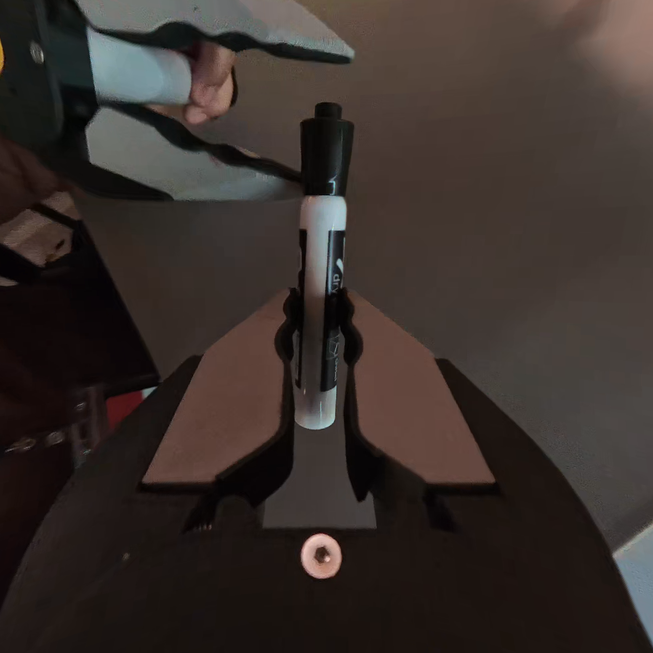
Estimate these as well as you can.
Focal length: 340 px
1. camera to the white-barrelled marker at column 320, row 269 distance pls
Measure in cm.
Roughly 12.2 centimetres
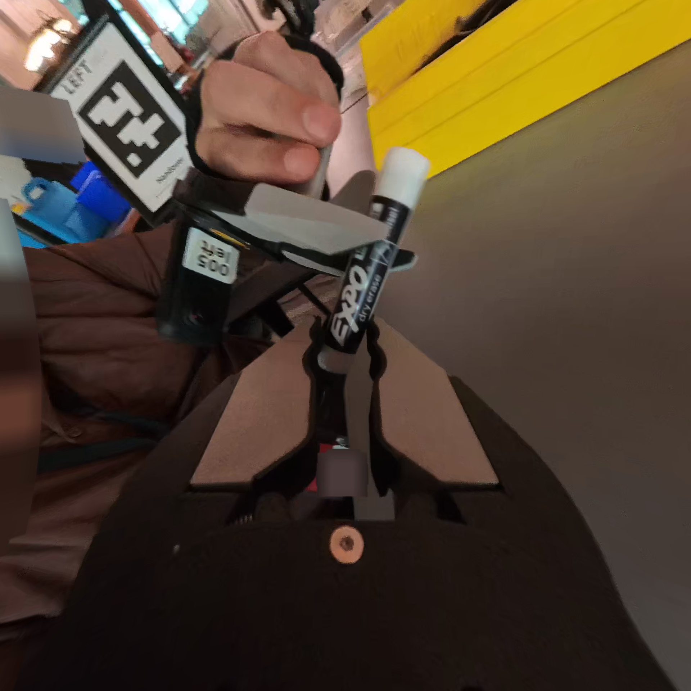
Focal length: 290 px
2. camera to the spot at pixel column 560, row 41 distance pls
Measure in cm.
Roughly 23.6 centimetres
